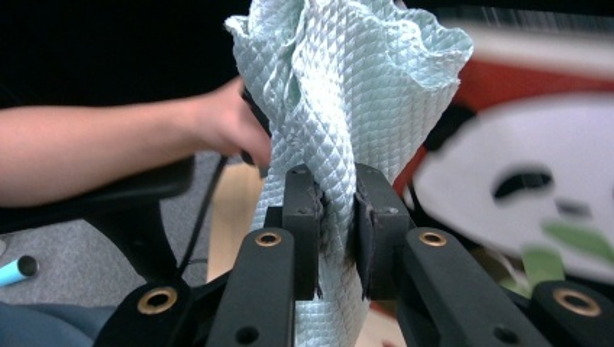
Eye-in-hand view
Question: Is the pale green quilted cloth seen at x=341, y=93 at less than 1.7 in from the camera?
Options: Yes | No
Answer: No

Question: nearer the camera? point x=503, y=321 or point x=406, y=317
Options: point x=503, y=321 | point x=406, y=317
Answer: point x=503, y=321

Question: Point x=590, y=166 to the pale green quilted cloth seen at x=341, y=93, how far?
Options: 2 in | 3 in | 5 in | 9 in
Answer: 3 in

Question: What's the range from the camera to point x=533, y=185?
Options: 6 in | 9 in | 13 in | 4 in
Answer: 4 in

